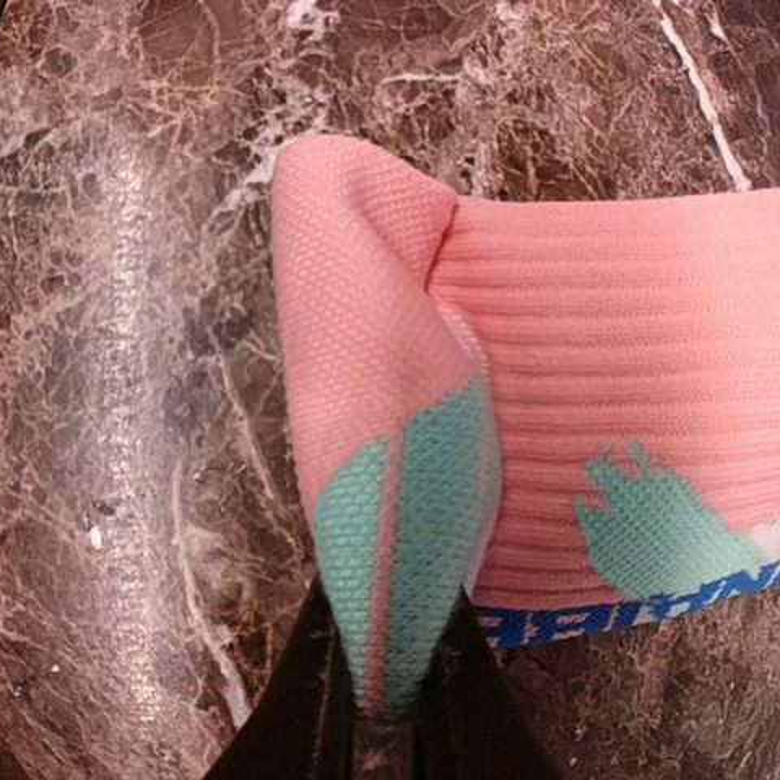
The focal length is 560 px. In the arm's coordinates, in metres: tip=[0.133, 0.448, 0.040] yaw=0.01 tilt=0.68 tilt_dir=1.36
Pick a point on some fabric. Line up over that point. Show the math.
Fabric: pixel (647, 397)
Spot straight below the gripper: (381, 589)
Gap right in the picture: about 0.049 m
Gap up in the picture: about 0.030 m
Picture right, in the arm's axes = (cos(yaw), sin(yaw)) = (cos(0.01), sin(0.01)) = (1.000, 0.010)
Picture up, in the arm's axes = (-sin(yaw), cos(yaw)) = (-0.010, 1.000)
Move = gap right * picture right + gap up * picture up = 0.049 * (1.000, 0.010) + 0.030 * (-0.010, 1.000) = (0.049, 0.030) m
New position = tip + move = (0.133, 0.448) + (0.049, 0.030) = (0.182, 0.478) m
Distance to move = sqrt(0.049^2 + 0.030^2) = 0.057 m
Lined up before moving (within 0.02 m)? 0.057 >= 0.02, so no
